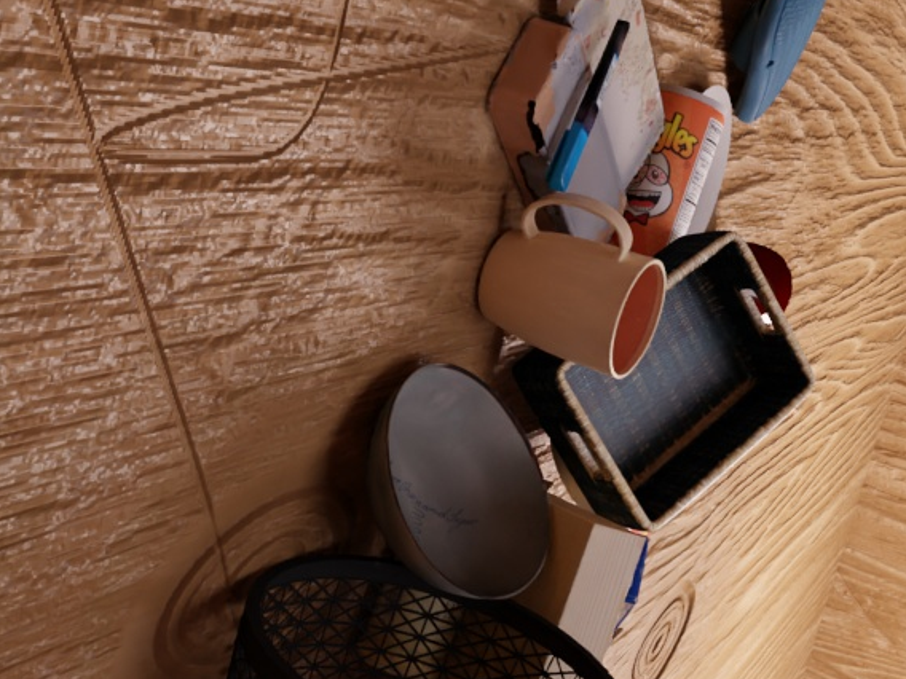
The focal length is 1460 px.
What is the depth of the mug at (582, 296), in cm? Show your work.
Opposite edges: (487, 252), (657, 325)
Real size ≈ 12.0 cm
Apparent size = √((657 − 487)² + (325 − 252)²) = 185 px
Distance from the camera = focal length × real size ÷ apparent size = 1460 × 12.0 ÷ 185 = 94.7 cm
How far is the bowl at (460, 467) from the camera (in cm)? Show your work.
Opposite edges: (454, 365), (454, 596)
Real size ≈ 13.9 cm
Apparent size = 596 − 365 = 231 px
Distance from the camera = focal length × real size ÷ apparent size = 1460 × 13.9 ÷ 231 = 87.9 cm
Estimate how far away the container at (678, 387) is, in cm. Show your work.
Opposite edges: (555, 468), (782, 301)
Real size ≈ 20.4 cm
Apparent size = √((782 − 555)² + (468 − 301)²) = 282 px
Distance from the camera = focal length × real size ÷ apparent size = 1460 × 20.4 ÷ 282 = 105.6 cm
